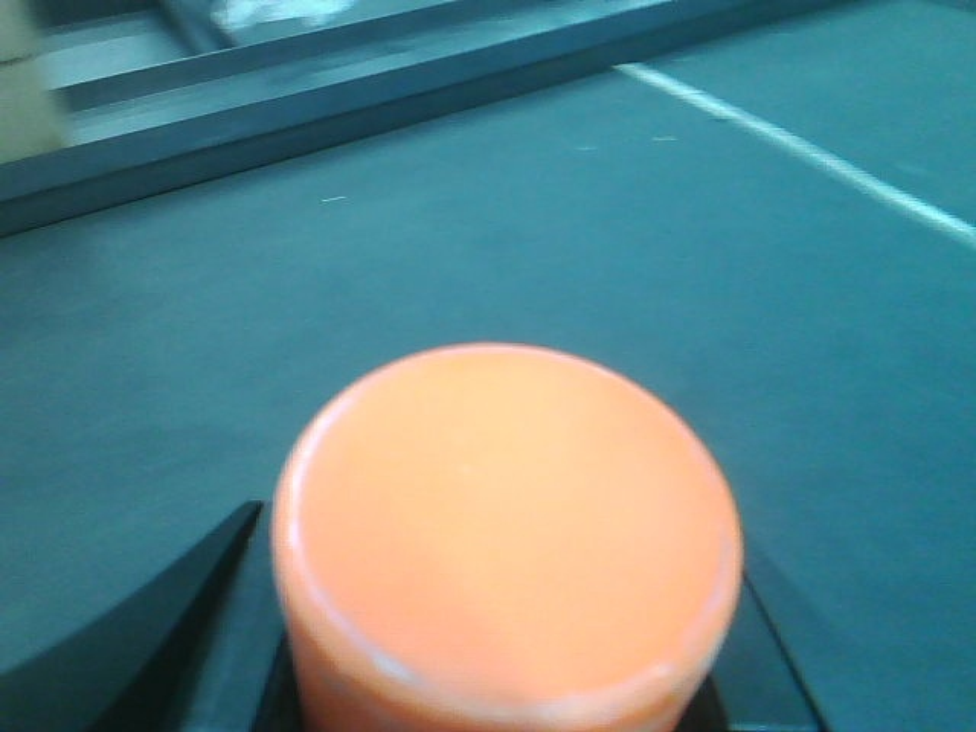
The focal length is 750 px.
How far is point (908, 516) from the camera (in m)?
0.498
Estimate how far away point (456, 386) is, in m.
0.105
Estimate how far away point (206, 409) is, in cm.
59.5
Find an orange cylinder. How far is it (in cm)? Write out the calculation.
Position in the image: (507, 504)
Opposite edges: (272, 537), (741, 537)
Span in pixels = 741 - 272 = 469 px
Actual span: about 5.4 cm
Depth = focal length * actual span / span in pixels = 750 * 5.4 / 469 = 8.6 cm
